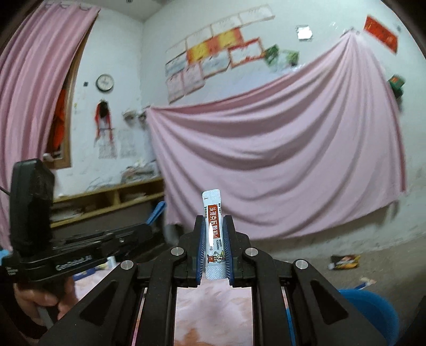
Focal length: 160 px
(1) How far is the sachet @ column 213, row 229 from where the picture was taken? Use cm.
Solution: 11.6 cm
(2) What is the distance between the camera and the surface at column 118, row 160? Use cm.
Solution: 131.5 cm
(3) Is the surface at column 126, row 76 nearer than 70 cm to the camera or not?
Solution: No
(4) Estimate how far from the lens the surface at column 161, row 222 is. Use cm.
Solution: 159.7 cm
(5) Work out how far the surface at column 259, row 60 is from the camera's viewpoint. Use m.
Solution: 0.881 m
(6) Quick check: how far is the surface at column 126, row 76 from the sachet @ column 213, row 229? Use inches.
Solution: 76.6 in
